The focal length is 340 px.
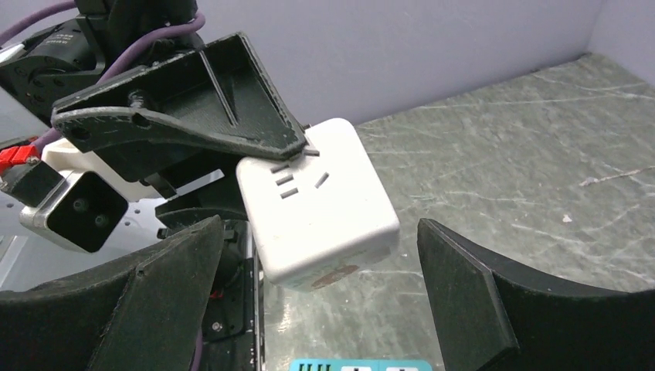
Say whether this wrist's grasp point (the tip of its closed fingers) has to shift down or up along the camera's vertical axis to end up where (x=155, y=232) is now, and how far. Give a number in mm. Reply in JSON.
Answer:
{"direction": "down", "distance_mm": 38}

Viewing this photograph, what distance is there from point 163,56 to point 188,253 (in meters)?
0.168

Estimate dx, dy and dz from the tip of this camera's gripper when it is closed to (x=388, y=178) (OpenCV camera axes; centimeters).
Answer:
(10.0, -2.7, 42.4)

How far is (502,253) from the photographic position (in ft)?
1.442

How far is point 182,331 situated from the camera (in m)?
0.110

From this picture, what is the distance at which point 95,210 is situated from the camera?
0.209 metres

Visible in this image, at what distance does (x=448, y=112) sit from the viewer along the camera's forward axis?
646 mm

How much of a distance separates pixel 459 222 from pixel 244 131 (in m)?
0.413

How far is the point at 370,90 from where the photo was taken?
66.4cm

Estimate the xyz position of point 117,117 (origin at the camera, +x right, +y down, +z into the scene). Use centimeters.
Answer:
(-10.1, -3.1, 15.4)

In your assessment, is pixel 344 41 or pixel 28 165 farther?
pixel 344 41

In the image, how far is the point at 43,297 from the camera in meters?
0.061

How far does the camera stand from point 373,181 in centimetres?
13.3

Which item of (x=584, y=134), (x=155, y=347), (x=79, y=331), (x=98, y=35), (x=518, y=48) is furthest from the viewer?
(x=518, y=48)

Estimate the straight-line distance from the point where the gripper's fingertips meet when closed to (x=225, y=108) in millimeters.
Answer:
70

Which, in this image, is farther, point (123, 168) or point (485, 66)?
point (485, 66)

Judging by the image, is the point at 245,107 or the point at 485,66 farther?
the point at 485,66

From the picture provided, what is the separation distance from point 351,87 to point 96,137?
538 millimetres

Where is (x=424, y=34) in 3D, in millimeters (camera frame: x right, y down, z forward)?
(164, -269, 601)

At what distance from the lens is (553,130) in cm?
55.4

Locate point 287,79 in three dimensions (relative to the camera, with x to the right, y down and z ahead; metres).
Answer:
(-0.085, -0.192, 0.618)

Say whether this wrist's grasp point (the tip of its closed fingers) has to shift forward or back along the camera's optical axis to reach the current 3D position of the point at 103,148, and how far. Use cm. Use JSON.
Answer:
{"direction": "forward", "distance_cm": 3.1}

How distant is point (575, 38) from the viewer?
0.660m

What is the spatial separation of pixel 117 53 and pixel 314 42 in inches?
15.68

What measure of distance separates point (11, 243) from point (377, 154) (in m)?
0.794

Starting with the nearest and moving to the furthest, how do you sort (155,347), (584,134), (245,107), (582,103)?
(155,347)
(245,107)
(584,134)
(582,103)

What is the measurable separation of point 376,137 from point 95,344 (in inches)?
23.89
